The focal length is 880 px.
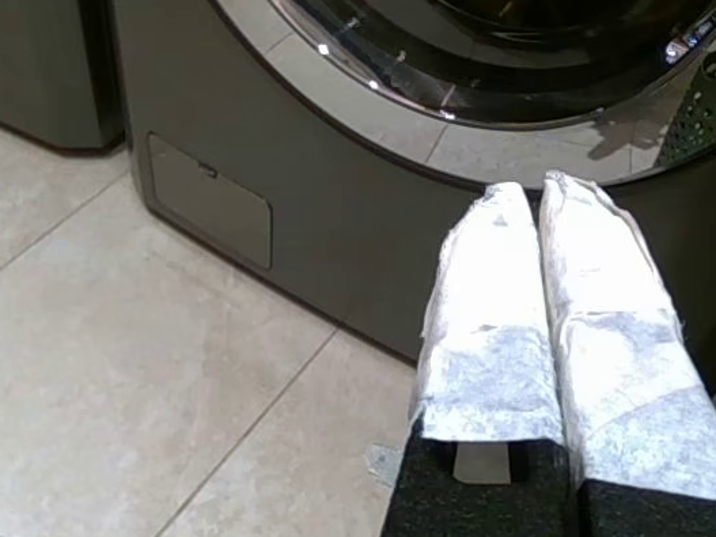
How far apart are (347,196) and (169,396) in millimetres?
282

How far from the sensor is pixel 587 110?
0.611 metres

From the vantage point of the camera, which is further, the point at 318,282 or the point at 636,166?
the point at 318,282

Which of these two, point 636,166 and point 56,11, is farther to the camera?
point 56,11

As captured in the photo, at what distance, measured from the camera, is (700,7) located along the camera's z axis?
1.723 ft

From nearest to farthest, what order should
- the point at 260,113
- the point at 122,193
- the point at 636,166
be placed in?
the point at 636,166, the point at 260,113, the point at 122,193

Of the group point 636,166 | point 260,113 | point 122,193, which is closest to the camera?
point 636,166

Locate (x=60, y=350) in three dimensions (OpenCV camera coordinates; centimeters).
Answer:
(-30.0, 8.2, 95.0)

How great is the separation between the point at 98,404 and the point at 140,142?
0.274 meters

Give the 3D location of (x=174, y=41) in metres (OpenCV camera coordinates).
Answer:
(-0.164, -0.207, 0.823)

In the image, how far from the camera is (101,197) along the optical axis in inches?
42.50

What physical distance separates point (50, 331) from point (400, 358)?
36.3 cm

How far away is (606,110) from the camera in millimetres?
602

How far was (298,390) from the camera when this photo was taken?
3.074 ft

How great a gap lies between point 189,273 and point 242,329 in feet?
0.318

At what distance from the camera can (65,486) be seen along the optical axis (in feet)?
2.822

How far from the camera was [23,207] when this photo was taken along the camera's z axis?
1.062 metres

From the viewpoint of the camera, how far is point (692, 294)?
0.686 meters

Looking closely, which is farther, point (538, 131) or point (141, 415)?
point (141, 415)

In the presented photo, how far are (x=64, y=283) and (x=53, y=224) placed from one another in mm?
85

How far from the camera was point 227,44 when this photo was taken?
0.779m

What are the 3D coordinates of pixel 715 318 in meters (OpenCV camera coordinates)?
(0.288, 0.040, 0.690)

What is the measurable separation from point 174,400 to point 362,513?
0.221 metres
